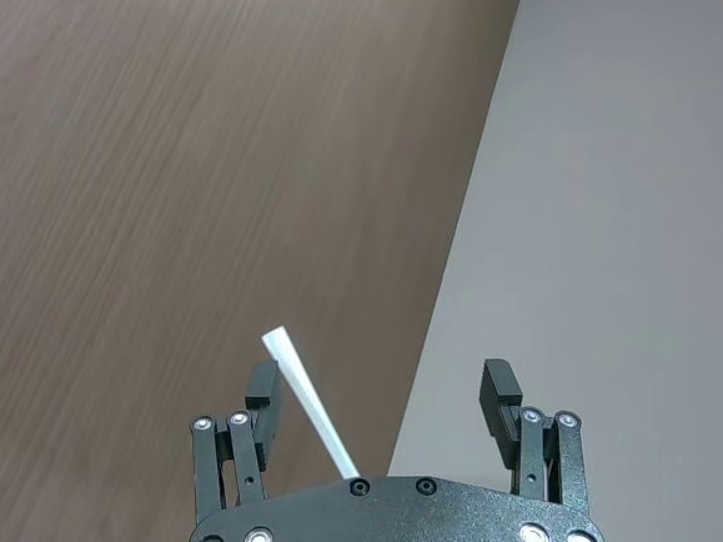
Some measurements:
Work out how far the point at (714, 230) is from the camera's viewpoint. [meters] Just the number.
0.620
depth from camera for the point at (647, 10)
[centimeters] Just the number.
77.3
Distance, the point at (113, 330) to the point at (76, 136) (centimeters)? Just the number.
11.5
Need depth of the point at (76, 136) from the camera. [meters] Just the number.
0.268
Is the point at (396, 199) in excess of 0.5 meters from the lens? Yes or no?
yes
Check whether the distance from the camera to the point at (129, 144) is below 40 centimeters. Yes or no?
yes
